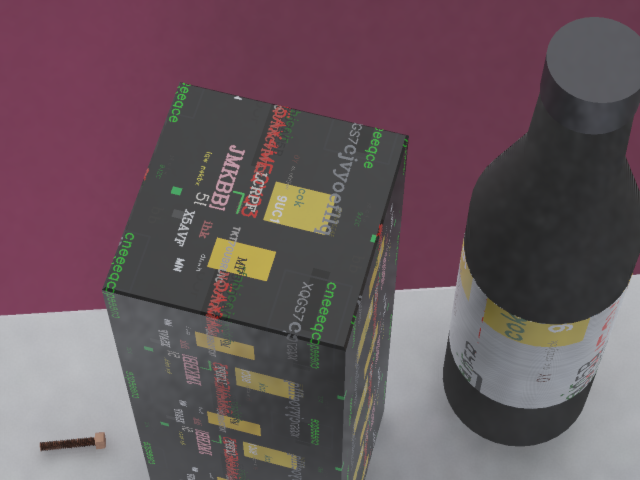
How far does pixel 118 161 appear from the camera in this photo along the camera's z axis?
171.0 centimetres

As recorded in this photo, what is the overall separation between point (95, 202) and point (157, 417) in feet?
3.79

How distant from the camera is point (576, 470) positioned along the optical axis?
2.203ft

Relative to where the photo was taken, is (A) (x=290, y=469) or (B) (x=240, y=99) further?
(A) (x=290, y=469)

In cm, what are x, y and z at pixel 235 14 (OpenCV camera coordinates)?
(-9.0, -24.1, 179.6)

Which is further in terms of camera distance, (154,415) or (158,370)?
(154,415)

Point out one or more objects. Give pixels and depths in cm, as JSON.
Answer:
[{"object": "bolt", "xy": [75, 443], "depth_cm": 67.2}, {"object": "box", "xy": [259, 291], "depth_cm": 47.1}]

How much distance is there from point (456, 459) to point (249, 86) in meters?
1.11

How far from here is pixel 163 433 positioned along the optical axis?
561 millimetres

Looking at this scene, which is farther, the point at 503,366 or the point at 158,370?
the point at 503,366

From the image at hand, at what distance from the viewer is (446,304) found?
0.71 m

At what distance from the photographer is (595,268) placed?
549mm

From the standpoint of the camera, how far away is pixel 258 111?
499 mm

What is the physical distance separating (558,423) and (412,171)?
105.0 centimetres

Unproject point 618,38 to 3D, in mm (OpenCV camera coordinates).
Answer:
(87, -59, 490)

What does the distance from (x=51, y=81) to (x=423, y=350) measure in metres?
1.13

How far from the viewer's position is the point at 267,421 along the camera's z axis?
0.53 metres

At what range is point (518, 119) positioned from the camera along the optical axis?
5.688 ft
